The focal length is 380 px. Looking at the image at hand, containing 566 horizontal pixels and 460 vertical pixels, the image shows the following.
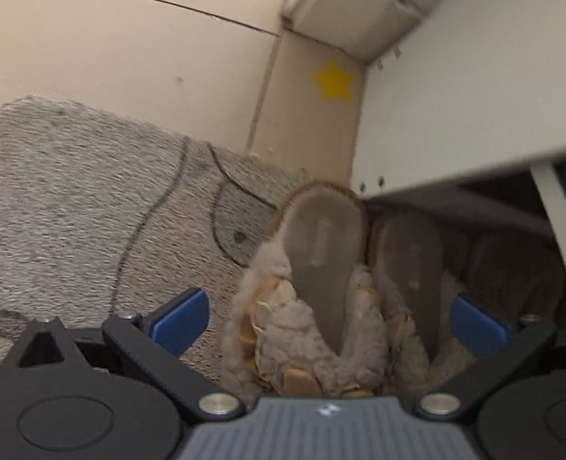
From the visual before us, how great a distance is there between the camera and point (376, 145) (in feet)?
1.01

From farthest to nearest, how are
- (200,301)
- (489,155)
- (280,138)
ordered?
(280,138) > (489,155) > (200,301)

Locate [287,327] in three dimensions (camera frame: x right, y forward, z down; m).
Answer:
(0.002, 0.229, 0.060)

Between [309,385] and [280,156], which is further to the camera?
[280,156]

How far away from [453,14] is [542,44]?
0.318 ft

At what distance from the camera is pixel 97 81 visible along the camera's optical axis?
278mm

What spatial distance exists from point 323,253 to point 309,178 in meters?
0.07

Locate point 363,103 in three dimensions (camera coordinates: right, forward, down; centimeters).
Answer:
(7.5, 34.2, -12.1)

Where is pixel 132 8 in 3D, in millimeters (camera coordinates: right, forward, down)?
(-147, 287, -201)

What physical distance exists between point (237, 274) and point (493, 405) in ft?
0.83

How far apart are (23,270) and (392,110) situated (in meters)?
0.33

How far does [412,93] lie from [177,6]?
0.752ft

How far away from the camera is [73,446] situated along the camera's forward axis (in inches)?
1.91

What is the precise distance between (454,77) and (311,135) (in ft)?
0.47

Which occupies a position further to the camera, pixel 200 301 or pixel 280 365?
pixel 280 365

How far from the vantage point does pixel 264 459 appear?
0.164 ft

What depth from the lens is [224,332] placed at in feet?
0.88

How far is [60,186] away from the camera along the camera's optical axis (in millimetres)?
264

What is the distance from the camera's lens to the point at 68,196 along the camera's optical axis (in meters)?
0.27

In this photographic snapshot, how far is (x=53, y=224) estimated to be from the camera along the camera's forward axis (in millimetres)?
260

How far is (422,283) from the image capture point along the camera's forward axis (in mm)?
306

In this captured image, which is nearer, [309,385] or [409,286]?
[309,385]

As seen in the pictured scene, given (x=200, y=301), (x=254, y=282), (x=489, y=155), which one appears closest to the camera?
(x=200, y=301)
